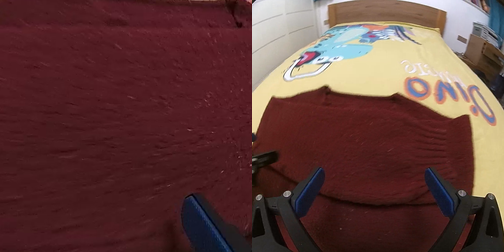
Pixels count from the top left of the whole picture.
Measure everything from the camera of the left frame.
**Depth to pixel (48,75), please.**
About 14.9cm.

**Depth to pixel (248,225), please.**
About 14.9cm.

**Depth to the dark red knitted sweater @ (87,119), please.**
About 14.5cm.

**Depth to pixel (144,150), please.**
About 14.9cm.

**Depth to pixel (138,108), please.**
About 16.0cm.

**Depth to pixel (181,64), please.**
About 18.4cm.

